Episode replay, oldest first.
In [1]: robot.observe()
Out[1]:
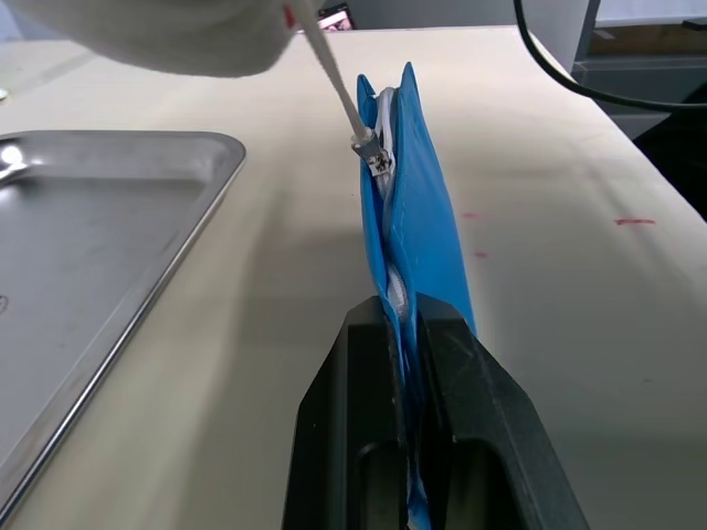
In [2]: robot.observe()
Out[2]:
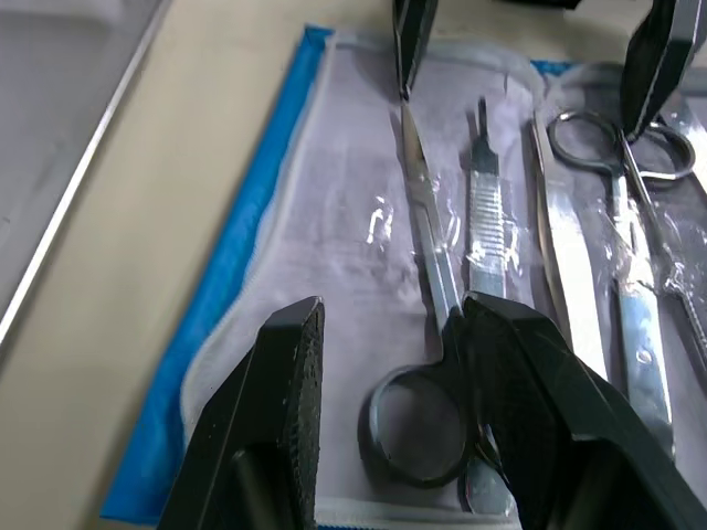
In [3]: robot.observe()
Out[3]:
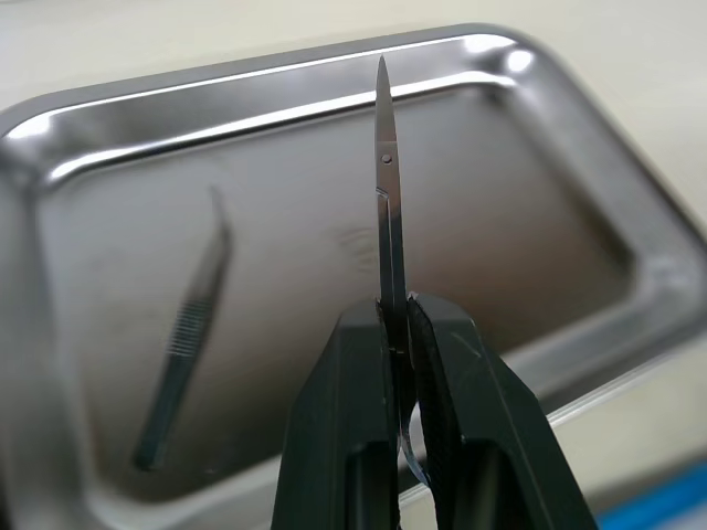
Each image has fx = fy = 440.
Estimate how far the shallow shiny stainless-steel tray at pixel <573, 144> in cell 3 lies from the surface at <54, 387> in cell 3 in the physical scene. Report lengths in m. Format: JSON {"result_m": 0.301}
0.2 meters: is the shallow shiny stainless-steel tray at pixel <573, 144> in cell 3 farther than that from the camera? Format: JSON {"result": true}
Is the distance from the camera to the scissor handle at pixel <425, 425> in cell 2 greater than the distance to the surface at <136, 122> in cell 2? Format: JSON {"result": false}
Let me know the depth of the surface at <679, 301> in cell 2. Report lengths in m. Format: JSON {"result_m": 0.119}
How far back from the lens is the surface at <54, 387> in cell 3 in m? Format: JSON {"result_m": 0.166}
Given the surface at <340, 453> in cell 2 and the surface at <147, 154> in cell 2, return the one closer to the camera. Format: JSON {"result": "surface at <340, 453> in cell 2"}
